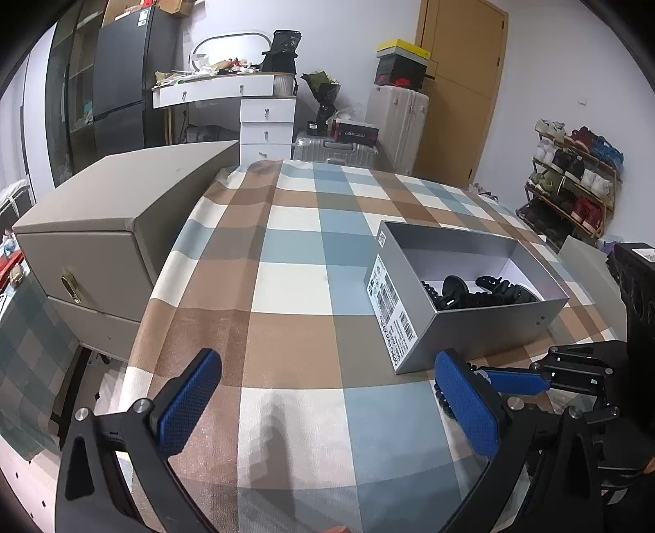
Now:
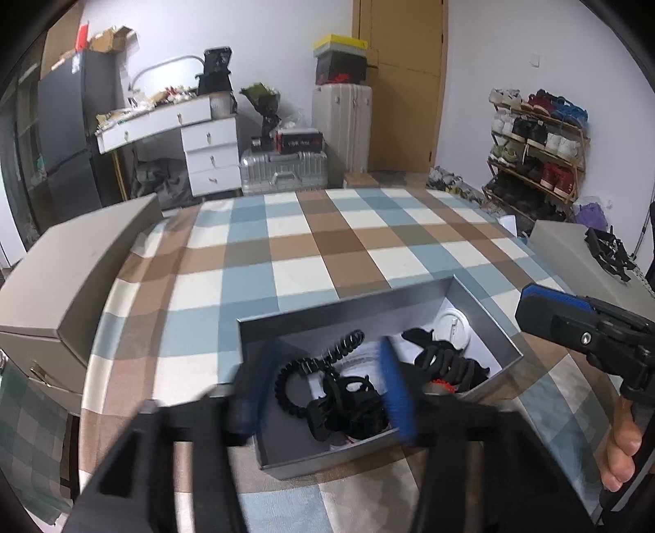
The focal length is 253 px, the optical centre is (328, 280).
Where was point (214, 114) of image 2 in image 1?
[276, 92]
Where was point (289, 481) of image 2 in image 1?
[406, 376]
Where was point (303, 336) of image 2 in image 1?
[417, 255]
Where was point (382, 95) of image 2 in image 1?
[435, 106]
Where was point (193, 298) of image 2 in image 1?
[291, 223]
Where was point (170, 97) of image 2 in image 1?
[234, 68]
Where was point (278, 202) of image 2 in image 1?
[355, 173]
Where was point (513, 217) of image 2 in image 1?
[544, 237]
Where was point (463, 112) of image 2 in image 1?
[508, 136]
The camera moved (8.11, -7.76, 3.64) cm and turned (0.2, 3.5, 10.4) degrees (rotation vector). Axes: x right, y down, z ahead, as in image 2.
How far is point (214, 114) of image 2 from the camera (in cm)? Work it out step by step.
In image 1: (276, 92)
Lens distortion: too large to triangulate
Estimated depth: about 112.8 cm
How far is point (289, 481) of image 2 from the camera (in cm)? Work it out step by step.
In image 1: (406, 376)
Lens distortion: too large to triangulate
Estimated depth: about 12.9 cm
